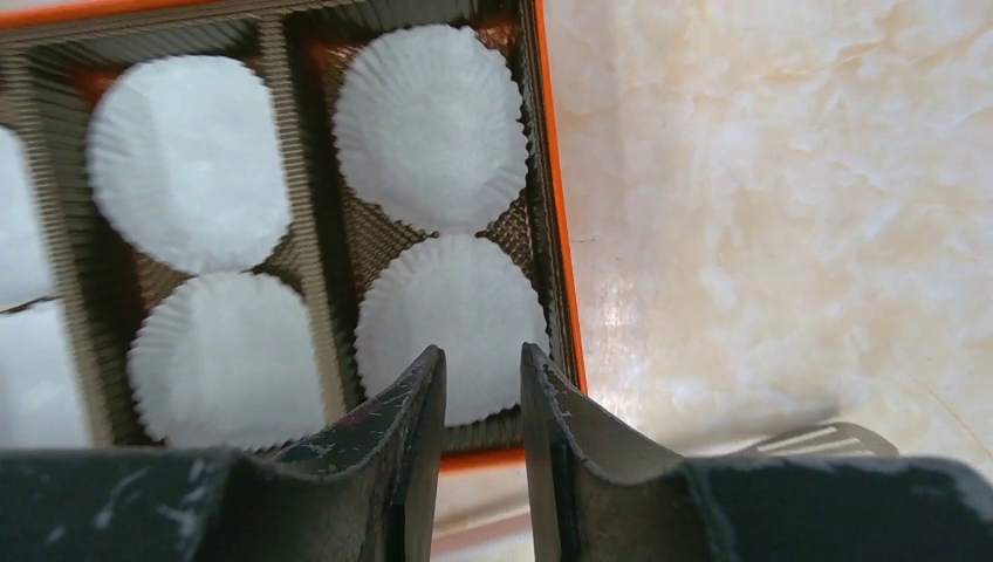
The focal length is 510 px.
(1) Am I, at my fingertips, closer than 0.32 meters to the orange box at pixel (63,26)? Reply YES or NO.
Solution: YES
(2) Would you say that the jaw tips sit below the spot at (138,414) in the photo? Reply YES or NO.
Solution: NO
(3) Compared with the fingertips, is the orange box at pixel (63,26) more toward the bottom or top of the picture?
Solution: top
